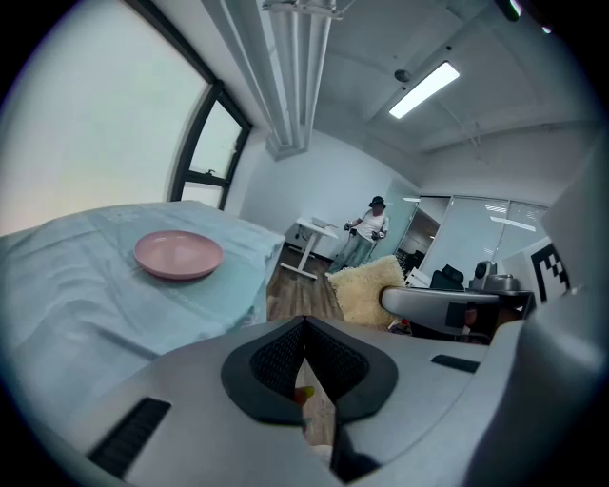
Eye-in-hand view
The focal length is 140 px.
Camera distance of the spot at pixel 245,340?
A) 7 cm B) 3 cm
A

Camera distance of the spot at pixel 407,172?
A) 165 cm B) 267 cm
B

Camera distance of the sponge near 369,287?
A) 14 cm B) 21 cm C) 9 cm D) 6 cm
A

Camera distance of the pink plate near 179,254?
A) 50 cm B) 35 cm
B

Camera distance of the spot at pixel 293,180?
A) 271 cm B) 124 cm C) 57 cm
A

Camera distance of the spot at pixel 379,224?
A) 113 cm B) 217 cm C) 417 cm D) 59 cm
B

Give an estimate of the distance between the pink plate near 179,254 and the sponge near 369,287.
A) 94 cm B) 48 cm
B

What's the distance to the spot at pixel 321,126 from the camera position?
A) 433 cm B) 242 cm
B

